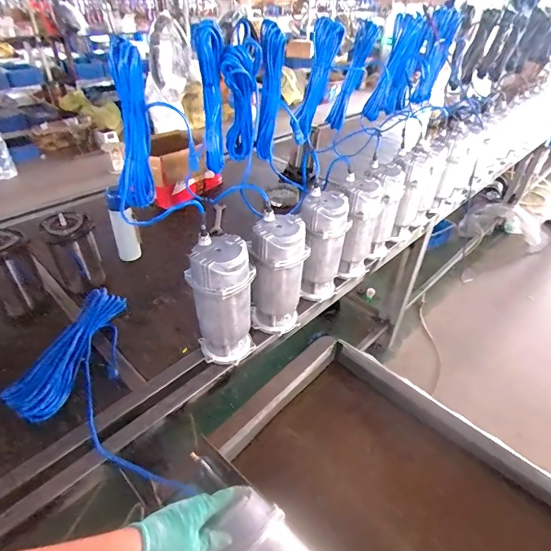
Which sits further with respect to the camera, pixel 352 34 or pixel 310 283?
pixel 352 34

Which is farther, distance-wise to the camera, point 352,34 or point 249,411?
point 352,34

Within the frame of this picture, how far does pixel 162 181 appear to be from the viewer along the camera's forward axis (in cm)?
153.8

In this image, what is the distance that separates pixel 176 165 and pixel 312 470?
3.916 ft

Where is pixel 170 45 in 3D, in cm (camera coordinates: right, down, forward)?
(-23.6, -51.7, 86.0)

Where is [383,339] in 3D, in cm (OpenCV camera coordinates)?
(60.1, 35.5, 211.8)

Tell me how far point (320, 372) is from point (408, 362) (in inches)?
44.87

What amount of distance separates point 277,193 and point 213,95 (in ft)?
2.30

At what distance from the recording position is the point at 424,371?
1928mm

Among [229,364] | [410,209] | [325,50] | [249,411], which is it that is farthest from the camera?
[410,209]

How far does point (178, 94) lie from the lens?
35.49 inches

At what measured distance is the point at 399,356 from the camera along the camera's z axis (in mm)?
2046

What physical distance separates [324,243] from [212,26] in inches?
22.70

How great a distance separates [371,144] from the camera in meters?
1.45

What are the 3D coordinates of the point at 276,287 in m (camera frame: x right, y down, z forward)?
(0.002, 0.030, 0.907)

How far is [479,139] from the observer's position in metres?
1.54

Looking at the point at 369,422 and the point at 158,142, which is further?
the point at 158,142

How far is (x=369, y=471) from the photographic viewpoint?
1.01m

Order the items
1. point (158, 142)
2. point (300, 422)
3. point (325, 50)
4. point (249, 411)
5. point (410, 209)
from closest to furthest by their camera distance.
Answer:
point (249, 411) < point (300, 422) < point (325, 50) < point (410, 209) < point (158, 142)

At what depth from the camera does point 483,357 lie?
2.26 m

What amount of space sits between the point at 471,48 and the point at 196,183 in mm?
1666

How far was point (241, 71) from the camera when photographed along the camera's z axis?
0.97m

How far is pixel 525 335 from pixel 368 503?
189.7 centimetres
